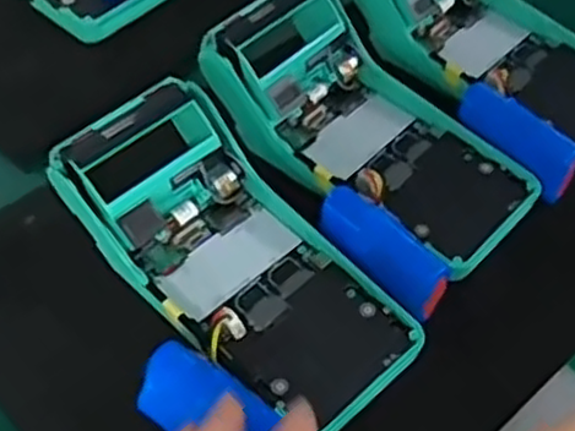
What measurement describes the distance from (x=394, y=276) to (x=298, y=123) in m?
0.12

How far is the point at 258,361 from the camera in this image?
348 millimetres

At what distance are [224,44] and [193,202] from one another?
0.08 m

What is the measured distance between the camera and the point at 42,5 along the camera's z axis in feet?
1.64

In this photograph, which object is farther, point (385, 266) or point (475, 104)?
point (475, 104)

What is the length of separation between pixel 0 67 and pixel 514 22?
0.31m

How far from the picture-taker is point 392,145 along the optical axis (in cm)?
41.6

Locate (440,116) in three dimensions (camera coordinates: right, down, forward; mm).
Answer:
(81, -52, 417)

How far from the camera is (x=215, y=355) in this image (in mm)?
341

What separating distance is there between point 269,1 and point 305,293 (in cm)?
14.9

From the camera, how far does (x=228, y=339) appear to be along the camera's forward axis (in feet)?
1.16

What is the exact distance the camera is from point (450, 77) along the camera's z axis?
1.420ft

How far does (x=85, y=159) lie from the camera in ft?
1.17

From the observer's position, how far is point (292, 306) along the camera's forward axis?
364 millimetres

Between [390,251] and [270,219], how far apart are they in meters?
0.07

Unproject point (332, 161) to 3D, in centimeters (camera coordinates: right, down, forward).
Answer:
(2.5, -2.8, 41.4)

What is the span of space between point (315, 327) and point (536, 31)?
0.778 feet

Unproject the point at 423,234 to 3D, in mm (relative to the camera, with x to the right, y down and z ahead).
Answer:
(66, 9, 380)

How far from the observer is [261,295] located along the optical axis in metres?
0.37
